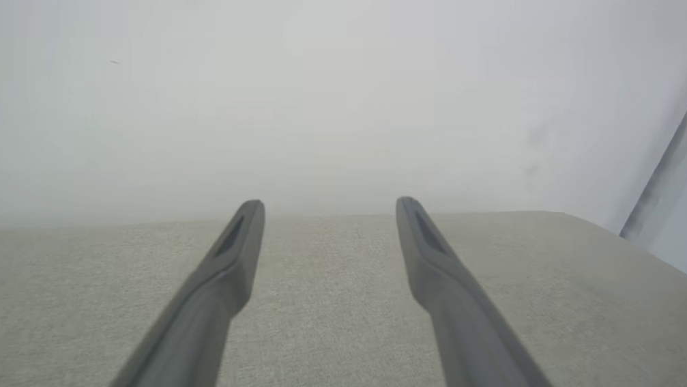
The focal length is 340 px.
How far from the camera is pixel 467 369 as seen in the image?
60 mm

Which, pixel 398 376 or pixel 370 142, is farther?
pixel 370 142

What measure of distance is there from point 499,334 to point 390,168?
0.617 meters

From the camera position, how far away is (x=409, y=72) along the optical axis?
1.960ft

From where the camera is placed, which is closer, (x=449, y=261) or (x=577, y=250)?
(x=449, y=261)

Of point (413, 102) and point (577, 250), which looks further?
point (413, 102)

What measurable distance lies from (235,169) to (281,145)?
89mm

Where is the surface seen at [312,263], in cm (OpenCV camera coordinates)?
(-3.2, 7.5, 35.9)

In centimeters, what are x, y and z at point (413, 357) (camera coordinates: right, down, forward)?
(5.6, 13.0, 26.6)

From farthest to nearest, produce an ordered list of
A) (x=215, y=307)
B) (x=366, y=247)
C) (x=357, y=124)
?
(x=357, y=124) → (x=366, y=247) → (x=215, y=307)

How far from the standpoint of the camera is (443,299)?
0.235ft

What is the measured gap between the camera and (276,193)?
0.615 meters

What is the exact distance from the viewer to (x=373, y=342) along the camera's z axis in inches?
10.77

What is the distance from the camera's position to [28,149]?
18.58 inches

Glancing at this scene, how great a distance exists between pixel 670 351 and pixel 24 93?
0.826 meters

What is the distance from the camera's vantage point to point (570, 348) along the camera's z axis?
0.973 feet

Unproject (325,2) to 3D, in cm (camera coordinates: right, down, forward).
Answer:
(-2.8, -29.6, 50.7)

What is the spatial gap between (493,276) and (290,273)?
0.756 feet

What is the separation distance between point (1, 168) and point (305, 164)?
45.6 centimetres

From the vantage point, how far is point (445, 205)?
753 mm

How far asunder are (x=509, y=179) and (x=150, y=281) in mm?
763

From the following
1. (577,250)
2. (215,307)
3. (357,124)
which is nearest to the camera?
(215,307)

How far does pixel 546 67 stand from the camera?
686 millimetres
